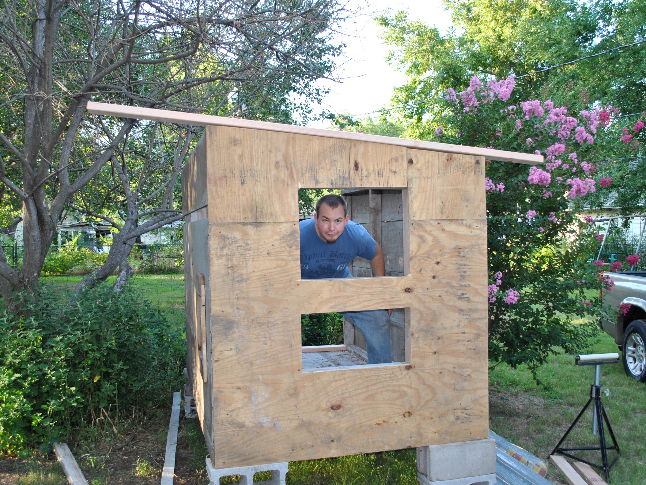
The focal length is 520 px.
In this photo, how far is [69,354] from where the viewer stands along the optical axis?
404 centimetres

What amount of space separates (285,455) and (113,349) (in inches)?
85.0

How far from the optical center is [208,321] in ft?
10.1

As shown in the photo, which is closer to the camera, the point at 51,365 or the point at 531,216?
the point at 51,365

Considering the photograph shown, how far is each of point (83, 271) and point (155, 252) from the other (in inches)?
112

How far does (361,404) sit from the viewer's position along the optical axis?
323 cm

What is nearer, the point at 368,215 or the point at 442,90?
the point at 368,215

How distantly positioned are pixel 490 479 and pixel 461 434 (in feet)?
1.16

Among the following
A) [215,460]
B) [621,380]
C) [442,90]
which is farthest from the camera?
[442,90]

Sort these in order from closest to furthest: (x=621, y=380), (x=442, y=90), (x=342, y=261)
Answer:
(x=342, y=261) < (x=621, y=380) < (x=442, y=90)

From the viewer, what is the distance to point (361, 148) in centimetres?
325

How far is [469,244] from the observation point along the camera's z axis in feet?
11.6

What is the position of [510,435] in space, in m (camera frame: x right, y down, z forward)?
(1.68, 1.73, 4.76)

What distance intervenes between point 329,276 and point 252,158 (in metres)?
1.58

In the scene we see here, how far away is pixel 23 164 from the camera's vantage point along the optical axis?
15.1 ft

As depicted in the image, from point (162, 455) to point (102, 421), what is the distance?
29.3 inches

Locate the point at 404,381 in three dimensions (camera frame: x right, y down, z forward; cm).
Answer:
(51, 87, 331)

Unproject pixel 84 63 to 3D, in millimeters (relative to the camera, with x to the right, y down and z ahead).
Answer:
(-2850, -2140, 6123)

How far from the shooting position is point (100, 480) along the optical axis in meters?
3.69

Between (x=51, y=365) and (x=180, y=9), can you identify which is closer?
(x=51, y=365)

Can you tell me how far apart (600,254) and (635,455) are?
13.9 m

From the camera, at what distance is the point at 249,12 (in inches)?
201

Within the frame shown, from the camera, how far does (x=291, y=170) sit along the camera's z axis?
3.11m
